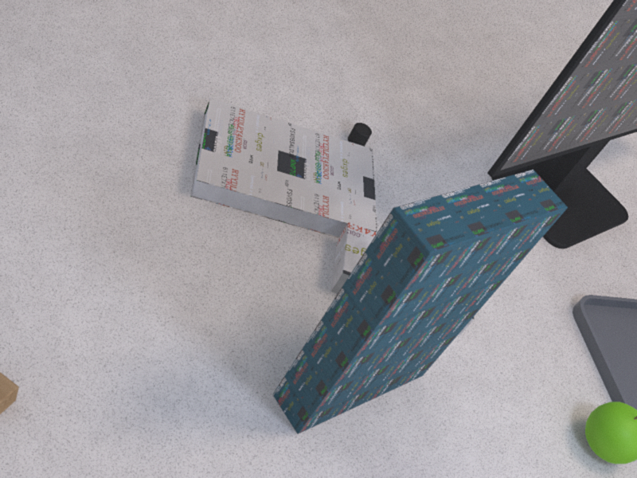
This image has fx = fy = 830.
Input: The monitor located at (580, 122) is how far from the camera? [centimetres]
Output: About 109.6 cm
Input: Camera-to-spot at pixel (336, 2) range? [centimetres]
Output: About 147.7 cm
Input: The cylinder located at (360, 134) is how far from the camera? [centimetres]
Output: About 120.1 cm
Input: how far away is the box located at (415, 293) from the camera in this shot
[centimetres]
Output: About 71.3 cm
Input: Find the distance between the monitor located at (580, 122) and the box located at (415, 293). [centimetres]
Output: About 50.6 cm
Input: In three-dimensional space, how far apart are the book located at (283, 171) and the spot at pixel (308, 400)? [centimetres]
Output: About 35.3 cm
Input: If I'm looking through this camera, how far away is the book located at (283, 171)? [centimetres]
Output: About 107.6 cm
